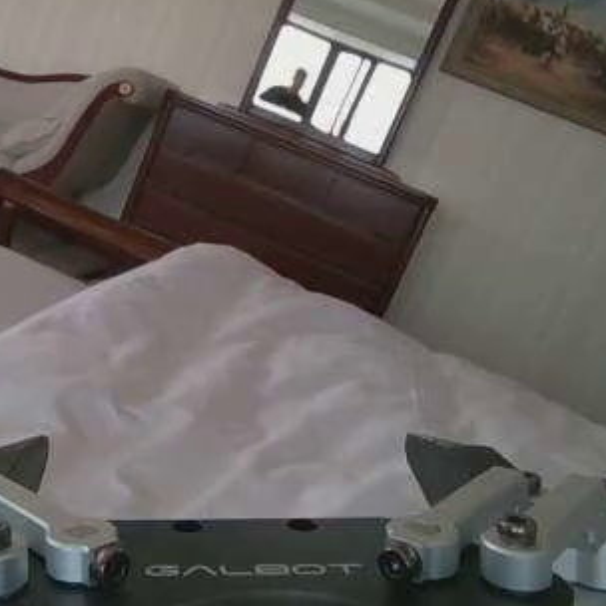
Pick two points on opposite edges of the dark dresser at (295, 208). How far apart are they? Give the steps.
True size: about 109.9 cm
Edge pixels: (147, 154), (411, 251)
Size in pixels = sqrt((411 - 147)^2 + (251 - 154)^2) = 281 px
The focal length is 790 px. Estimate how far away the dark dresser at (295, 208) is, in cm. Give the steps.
Distance = focal length * true size / size in pixels = 790 * 109.9 / 281 = 309.0 cm
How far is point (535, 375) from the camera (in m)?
3.41
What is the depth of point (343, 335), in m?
1.34
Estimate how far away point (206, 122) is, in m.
3.10
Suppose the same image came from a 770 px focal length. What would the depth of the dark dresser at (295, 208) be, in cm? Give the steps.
Distance = focal length * true size / size in pixels = 770 * 109.9 / 281 = 301.1 cm
